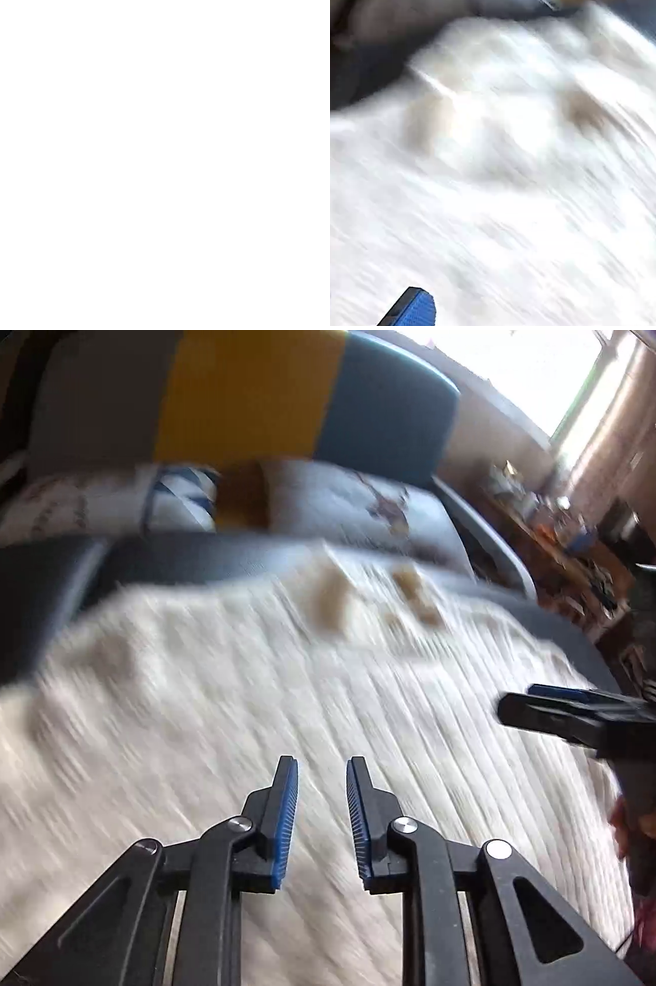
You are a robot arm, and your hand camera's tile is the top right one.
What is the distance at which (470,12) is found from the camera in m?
0.510

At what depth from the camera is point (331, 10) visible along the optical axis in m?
0.770

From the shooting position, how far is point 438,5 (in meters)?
0.546

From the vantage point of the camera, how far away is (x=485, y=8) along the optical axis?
1.639 ft
